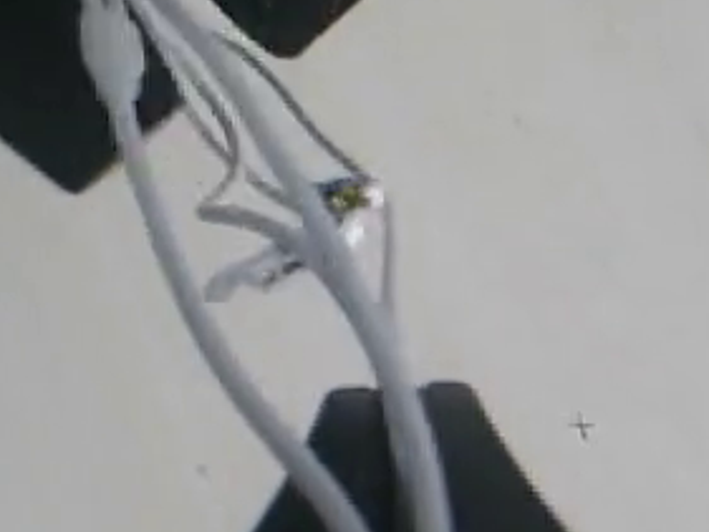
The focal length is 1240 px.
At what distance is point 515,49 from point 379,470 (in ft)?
1.411

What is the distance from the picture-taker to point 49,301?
0.454m

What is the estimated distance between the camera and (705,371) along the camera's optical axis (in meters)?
0.486

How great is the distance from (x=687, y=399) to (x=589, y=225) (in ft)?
0.249

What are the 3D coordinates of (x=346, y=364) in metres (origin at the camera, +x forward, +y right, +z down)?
(0.461, -0.003, 0.036)

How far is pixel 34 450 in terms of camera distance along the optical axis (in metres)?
0.439

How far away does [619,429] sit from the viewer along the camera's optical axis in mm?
473

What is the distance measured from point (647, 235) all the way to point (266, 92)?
163mm

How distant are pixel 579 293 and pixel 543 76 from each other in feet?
0.305

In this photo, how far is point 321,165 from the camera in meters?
0.481

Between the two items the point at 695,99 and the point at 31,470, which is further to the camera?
the point at 695,99

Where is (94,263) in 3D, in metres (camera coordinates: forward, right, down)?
(0.460, -0.095, -0.001)

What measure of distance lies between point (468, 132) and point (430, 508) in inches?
16.20

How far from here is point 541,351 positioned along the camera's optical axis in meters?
0.477

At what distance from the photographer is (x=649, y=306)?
1.610 feet

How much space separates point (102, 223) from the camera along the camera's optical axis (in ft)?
1.526

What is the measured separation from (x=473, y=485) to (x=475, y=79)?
1.381 feet

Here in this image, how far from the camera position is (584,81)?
20.24 inches

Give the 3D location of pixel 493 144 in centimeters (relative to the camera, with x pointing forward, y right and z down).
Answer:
(49.9, 5.6, -4.9)
